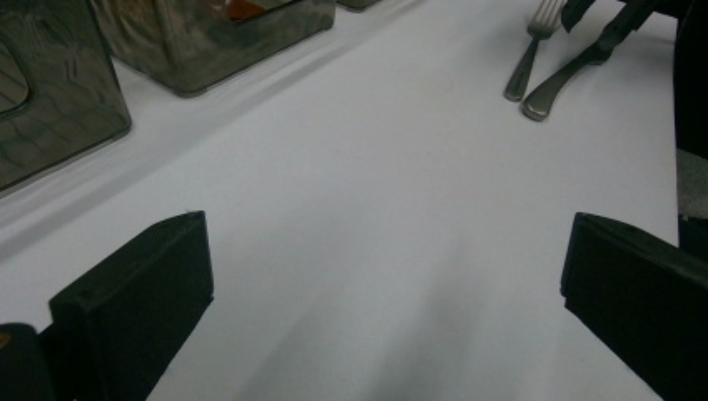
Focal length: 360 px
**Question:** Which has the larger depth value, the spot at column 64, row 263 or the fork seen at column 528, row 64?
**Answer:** The fork seen at column 528, row 64

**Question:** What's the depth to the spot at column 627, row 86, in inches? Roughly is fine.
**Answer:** About 12 in

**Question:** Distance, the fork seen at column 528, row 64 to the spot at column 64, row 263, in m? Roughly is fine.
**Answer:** About 0.32 m

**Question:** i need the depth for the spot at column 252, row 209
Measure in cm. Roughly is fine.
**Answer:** About 16 cm

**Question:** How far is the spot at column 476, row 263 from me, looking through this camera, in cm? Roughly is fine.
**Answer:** About 16 cm

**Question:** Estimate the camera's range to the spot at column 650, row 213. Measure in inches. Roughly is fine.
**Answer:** About 8 in

